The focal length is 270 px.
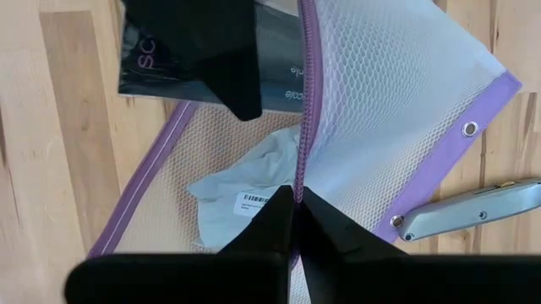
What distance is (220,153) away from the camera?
9.67 inches

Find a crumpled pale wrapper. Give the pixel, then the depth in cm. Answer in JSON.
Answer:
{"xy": [245, 198], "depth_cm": 24.1}

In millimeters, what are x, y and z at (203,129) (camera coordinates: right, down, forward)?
(-59, -20, 243)

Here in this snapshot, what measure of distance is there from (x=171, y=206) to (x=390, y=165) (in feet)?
0.668

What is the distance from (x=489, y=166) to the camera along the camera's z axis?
10.40 inches

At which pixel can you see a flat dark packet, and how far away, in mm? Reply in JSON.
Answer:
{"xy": [281, 74], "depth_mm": 234}

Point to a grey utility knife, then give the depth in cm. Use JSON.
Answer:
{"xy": [469, 212], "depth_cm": 25.1}

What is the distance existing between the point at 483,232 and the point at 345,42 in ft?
0.786

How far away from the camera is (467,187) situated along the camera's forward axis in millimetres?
267

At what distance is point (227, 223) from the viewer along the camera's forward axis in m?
0.247

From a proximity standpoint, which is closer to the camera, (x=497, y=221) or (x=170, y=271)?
(x=170, y=271)

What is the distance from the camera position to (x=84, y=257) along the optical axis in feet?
0.864

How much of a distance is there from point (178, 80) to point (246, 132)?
0.073 m

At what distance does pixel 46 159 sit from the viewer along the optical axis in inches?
9.78

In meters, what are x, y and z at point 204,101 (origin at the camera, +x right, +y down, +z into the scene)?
(-0.057, -0.045, 0.239)

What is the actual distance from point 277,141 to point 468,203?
18.7 centimetres

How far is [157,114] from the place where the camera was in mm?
244

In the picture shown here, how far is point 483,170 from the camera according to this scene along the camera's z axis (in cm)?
26.5

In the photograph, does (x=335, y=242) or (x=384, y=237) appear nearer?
(x=335, y=242)
